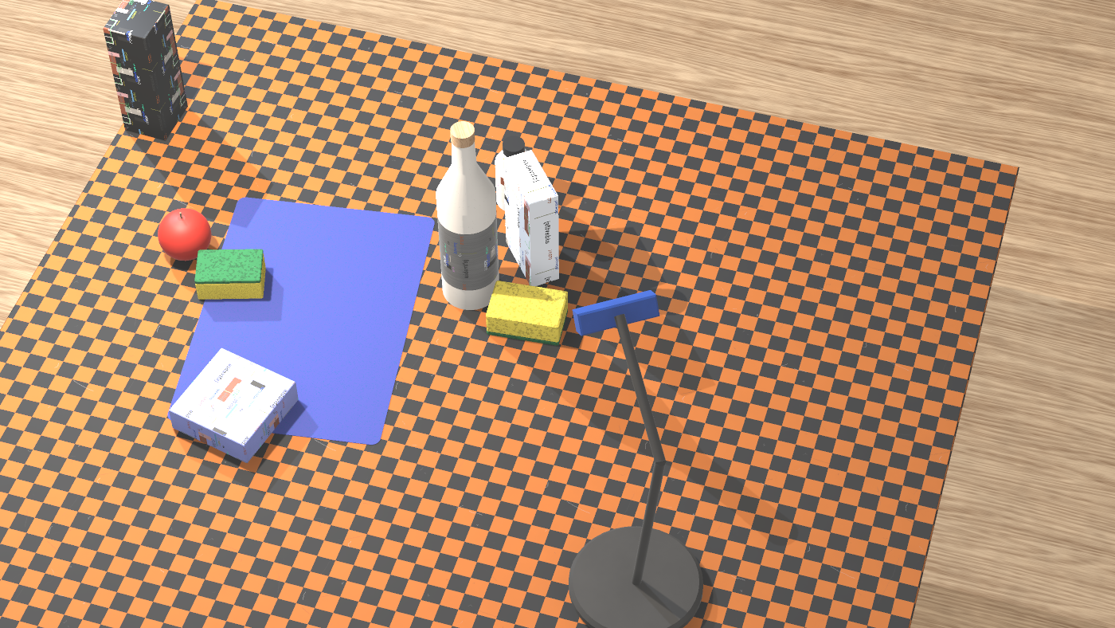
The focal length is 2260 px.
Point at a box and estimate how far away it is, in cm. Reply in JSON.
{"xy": [233, 405], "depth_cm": 285.4}
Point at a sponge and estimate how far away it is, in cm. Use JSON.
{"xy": [230, 274], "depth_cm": 299.3}
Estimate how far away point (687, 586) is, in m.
2.701
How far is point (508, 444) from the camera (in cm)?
286.0
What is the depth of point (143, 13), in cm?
308.5
